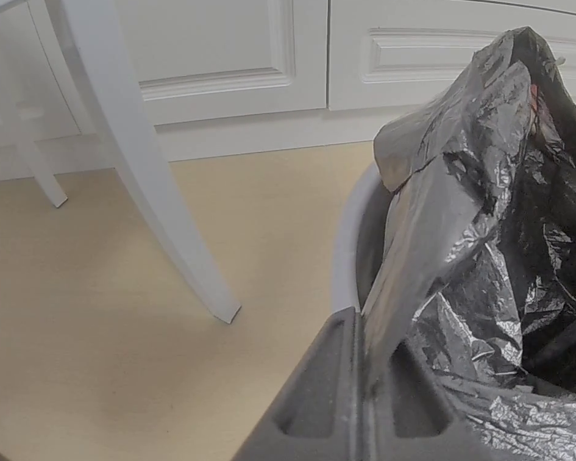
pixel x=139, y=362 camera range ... 359mm.
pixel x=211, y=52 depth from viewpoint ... 378mm.
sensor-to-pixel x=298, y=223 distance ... 451mm.
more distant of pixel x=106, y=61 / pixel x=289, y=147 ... Pixel x=289, y=147.
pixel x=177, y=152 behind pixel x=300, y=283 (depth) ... 127mm.
